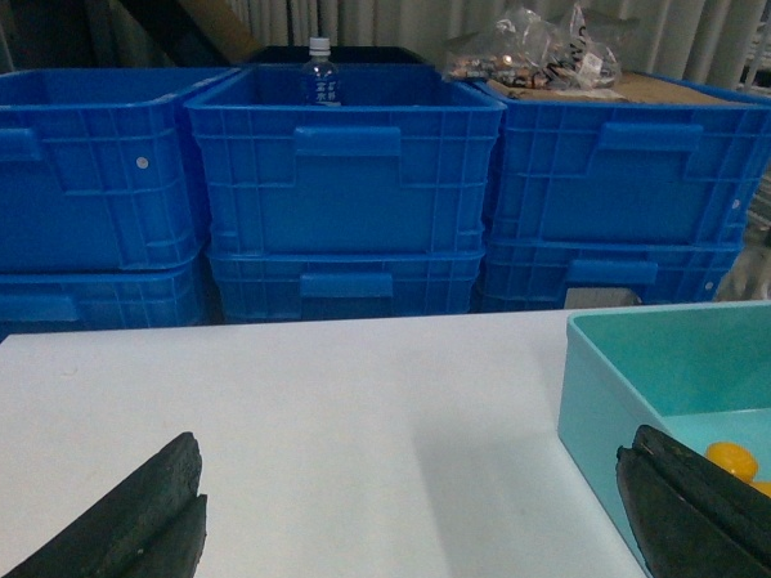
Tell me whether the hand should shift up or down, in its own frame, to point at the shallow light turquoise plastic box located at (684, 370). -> It's down in the gripper's frame.
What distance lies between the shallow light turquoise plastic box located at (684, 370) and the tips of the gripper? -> It measures 37.8 centimetres.
